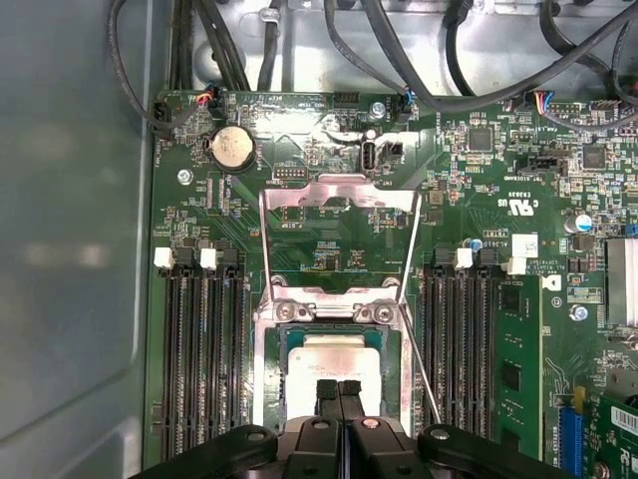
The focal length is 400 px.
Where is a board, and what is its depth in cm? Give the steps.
Pixel: (499, 175)
Edge pixels: (150, 279), (604, 279)
Apparent size = 604 - 150 = 454 px
Actual size ~ 22.3 cm
Distance from the camera = focal length * actual size / apparent size = 400 * 22.3 / 454 = 19.6 cm
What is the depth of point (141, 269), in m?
0.186
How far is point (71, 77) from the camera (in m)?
0.131
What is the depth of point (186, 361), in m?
0.188
